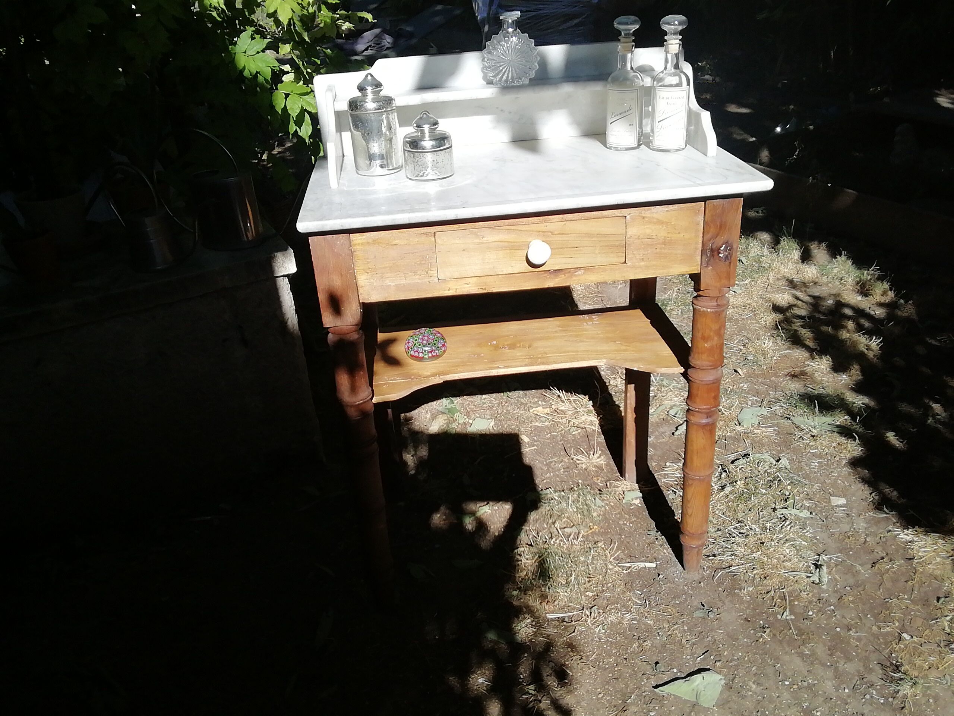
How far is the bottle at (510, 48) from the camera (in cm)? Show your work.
Edge pixels: (510, 11), (510, 86)
Physical size ~ 13.3 cm
Apparent size = 86 - 11 = 75 px
Focal length ~ 770 px
Depth = focal length * physical size / apparent size = 770 * 13.3 / 75 = 136.5 cm
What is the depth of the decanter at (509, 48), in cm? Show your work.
Edge pixels: (509, 11), (509, 86)
Physical size ~ 13.3 cm
Apparent size = 86 - 11 = 75 px
Depth = focal length * physical size / apparent size = 770 * 13.3 / 75 = 136.5 cm
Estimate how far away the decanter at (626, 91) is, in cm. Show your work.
Edge pixels: (626, 16), (622, 150)
Physical size ~ 23.5 cm
Apparent size = sqrt((626 - 622)**2 + (150 - 16)**2) = 134 px
Depth = focal length * physical size / apparent size = 770 * 23.5 / 134 = 135.0 cm
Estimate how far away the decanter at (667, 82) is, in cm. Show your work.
Edge pixels: (675, 14), (667, 151)
Physical size ~ 23.4 cm
Apparent size = sqrt((675 - 667)**2 + (151 - 14)**2) = 137 px
Depth = focal length * physical size / apparent size = 770 * 23.4 / 137 = 131.5 cm
